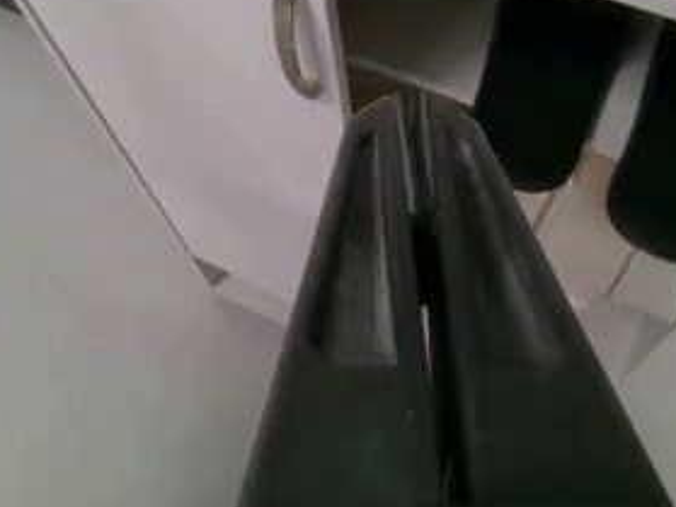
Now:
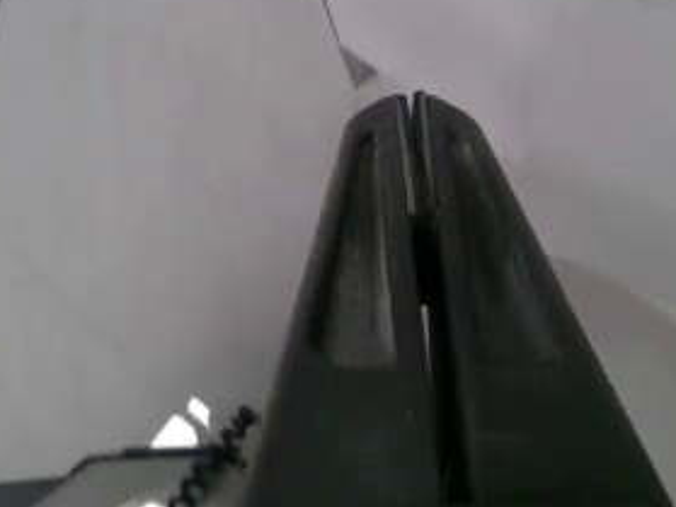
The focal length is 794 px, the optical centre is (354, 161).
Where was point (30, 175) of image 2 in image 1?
out of view
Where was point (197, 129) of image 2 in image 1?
[72, 352]
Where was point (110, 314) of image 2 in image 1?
out of view
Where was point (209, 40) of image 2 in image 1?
[74, 266]
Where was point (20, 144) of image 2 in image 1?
out of view
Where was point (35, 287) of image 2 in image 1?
out of view
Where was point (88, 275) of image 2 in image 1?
out of view
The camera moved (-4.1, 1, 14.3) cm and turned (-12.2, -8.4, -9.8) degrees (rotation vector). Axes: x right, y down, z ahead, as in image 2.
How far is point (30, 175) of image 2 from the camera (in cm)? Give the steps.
Same point in image 1: out of view, so can't triangulate
Estimated depth ≈ 116.6 cm
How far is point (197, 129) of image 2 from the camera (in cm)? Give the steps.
Same point in image 1: (72, 352)
Lens distortion: small
With the camera's turn undone = (72, 352) rotated by (12.2, 8.4, 9.8) degrees = (190, 138)
Shift in y = 138 - 129 = 9 px, too small to triangulate
Estimated depth ≈ 111.9 cm
